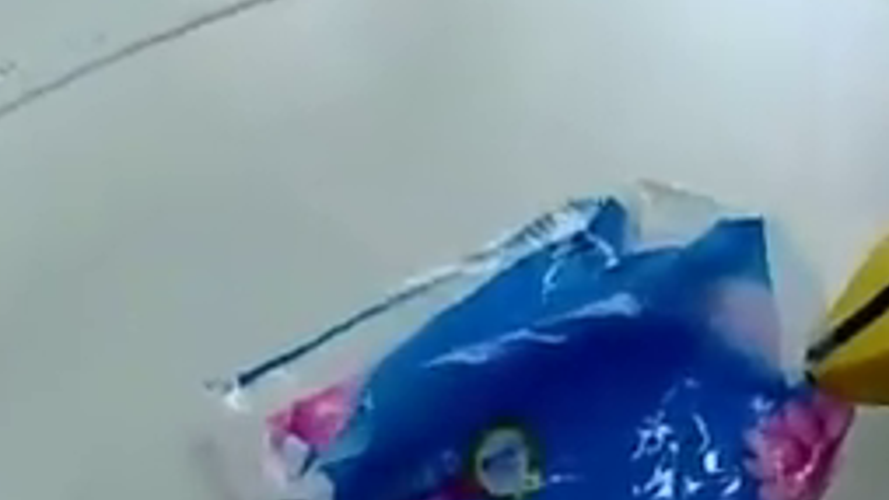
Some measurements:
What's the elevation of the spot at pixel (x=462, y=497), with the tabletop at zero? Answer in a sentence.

Its height is 0.6 inches.

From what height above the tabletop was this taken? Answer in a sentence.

It's 5.9 inches up.

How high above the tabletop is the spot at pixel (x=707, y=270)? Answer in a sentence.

Its height is 1.4 inches.

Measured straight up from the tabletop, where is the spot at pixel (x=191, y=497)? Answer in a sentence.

Its height is 0.0 inches.

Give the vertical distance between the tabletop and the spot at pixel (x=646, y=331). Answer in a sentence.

Its height is 1.1 inches.

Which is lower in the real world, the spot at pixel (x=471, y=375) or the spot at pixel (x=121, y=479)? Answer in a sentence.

The spot at pixel (x=121, y=479) is lower.

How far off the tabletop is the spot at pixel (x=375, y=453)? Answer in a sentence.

It's 1.0 inches up.

